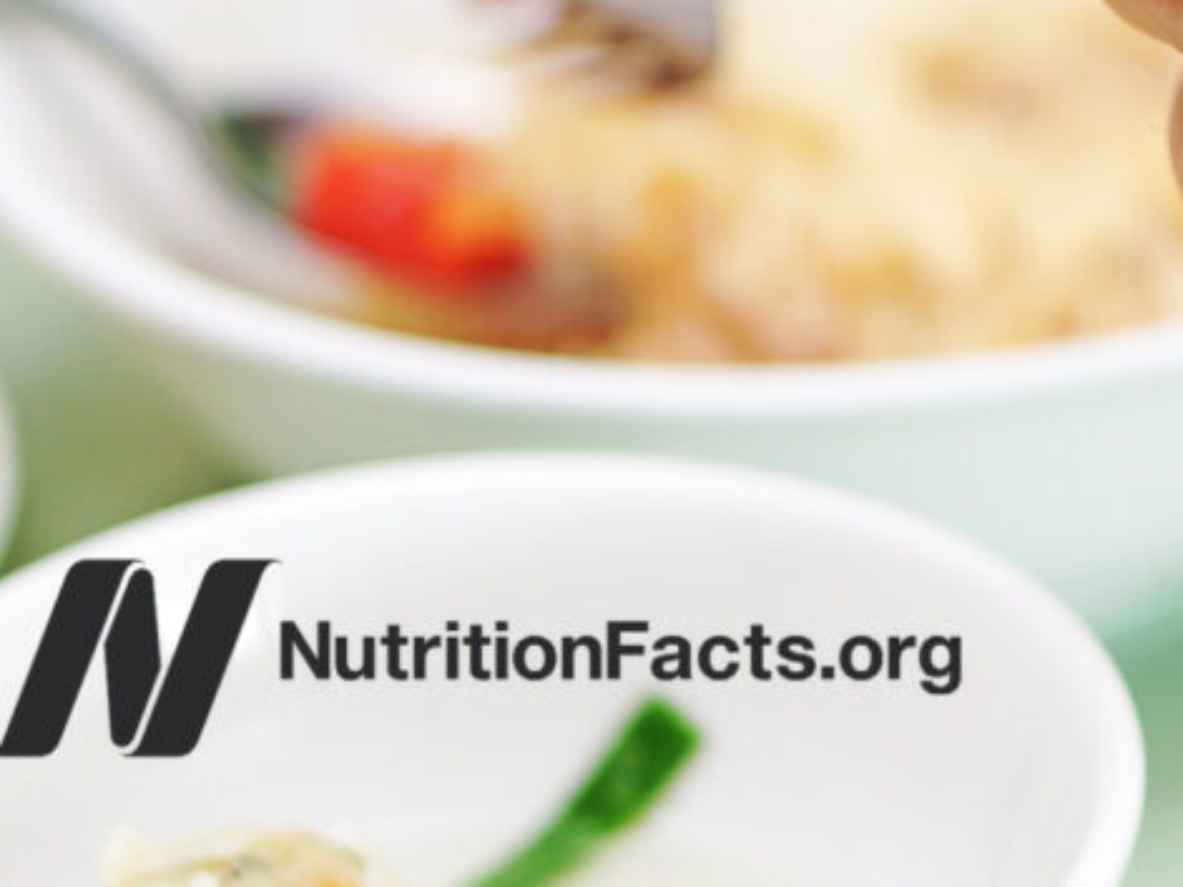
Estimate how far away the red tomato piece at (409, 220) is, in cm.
65.4
